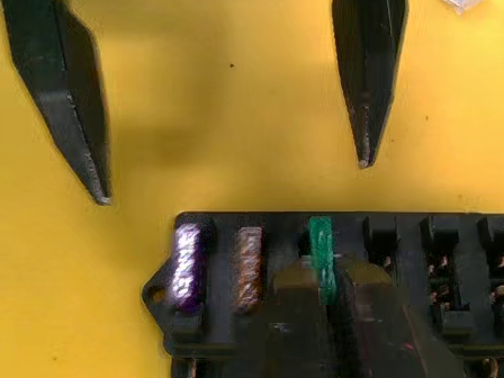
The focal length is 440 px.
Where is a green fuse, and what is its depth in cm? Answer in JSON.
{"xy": [320, 224], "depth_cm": 10.4}
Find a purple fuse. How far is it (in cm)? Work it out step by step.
Position in the image: (187, 278)
Edges: (183, 311), (191, 224)
Apparent span = √((191 - 183)² + (311 - 224)²) = 87 px
True span ≈ 2.2 cm
Distance = focal length × true span / apparent span = 440 × 2.2 / 87 = 11.1 cm
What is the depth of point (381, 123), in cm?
12.3
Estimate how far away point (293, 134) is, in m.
0.160
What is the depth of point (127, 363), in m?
0.127
